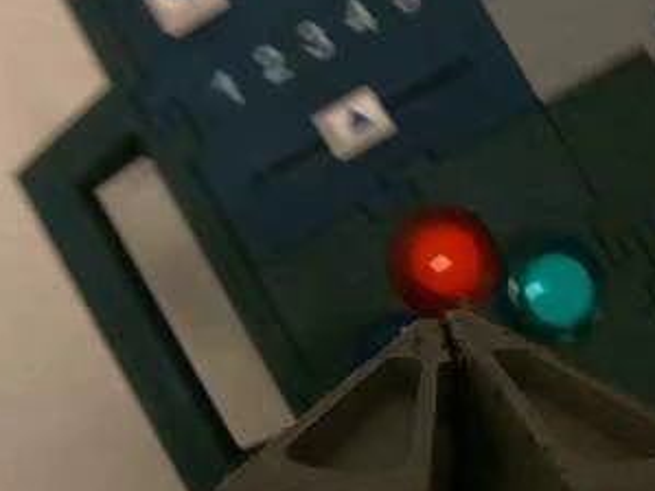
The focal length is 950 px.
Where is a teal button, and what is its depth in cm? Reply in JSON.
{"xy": [555, 288], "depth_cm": 27.6}
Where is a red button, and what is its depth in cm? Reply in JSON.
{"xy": [443, 257], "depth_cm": 27.3}
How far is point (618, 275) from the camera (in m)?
0.29
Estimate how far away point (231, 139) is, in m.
0.28
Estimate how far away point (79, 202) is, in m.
0.29
